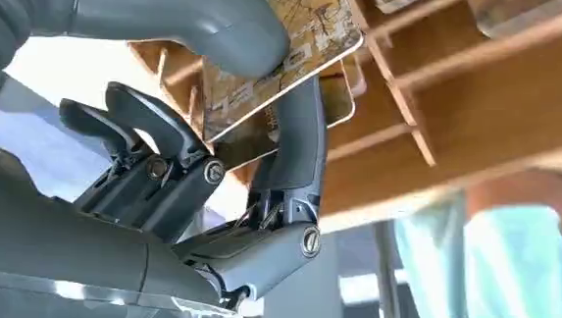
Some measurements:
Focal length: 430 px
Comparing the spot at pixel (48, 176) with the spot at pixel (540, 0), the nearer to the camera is the spot at pixel (540, 0).
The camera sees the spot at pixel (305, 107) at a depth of 5.2 inches.
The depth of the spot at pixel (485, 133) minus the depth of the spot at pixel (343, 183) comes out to -1.3 inches.
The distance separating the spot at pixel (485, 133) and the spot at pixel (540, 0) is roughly 3.2 inches.
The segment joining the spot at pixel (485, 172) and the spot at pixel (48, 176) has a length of 79.4 inches.
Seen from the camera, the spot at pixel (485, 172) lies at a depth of 8.0 inches.
